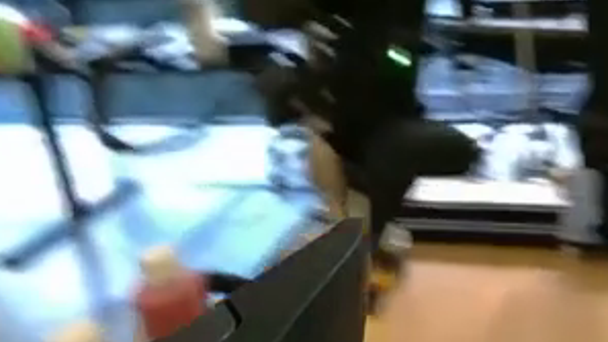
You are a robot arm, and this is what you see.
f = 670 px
Tell me the distance from the viewpoint to point (166, 13). Use a full sentence.
Along the camera's viewing axis, point (166, 13) is 13.3 feet out.
Please determine how far apart point (166, 13) and point (283, 72) are. Use a full sentence.
A straight line from point (166, 13) to point (283, 72) would be 12.5 feet long.
Tell me which of point (488, 332) and point (539, 60) sits nearer to the lens. Use a full sentence.
In this photo, of point (488, 332) and point (539, 60), the one closer to the camera is point (488, 332).
Does the camera see point (93, 158) at a greater distance than point (172, 52)? Reply YES or NO.
YES.
depth from camera for point (97, 218)
Use a full sentence.
Point (97, 218) appears at a camera distance of 10.5 feet.
What depth would a depth sensor at the camera report for point (283, 72)? Use a full sentence.
The z-distance from the camera to point (283, 72) is 1.4 feet.
